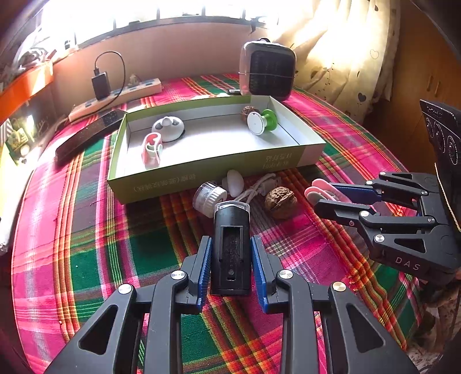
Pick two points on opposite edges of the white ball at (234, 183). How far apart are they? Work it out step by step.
Physical size ≈ 2.0 cm
Edges: (226, 176), (242, 191)
Size in the image = √((242 - 226)² + (191 - 176)²) = 22 px
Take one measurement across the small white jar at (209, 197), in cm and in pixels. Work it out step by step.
Physical size ≈ 2.5 cm
Edges: (200, 212), (217, 186)
Size in the image = √((217 - 200)² + (212 - 186)²) = 31 px
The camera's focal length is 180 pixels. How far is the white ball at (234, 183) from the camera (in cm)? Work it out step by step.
Distance = focal length · physical size / size in the image = 180 · 2.0 / 22 = 16.4 cm
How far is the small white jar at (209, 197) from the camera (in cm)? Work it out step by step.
Distance = focal length · physical size / size in the image = 180 · 2.5 / 31 = 14.5 cm
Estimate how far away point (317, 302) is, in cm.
6.2
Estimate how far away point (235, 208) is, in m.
0.123
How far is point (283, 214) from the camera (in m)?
0.150
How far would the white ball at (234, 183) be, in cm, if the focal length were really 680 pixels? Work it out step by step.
Distance = focal length · physical size / size in the image = 680 · 2.0 / 22 = 61.8 cm
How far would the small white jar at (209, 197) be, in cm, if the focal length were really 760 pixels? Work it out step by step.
Distance = focal length · physical size / size in the image = 760 · 2.5 / 31 = 61.3 cm
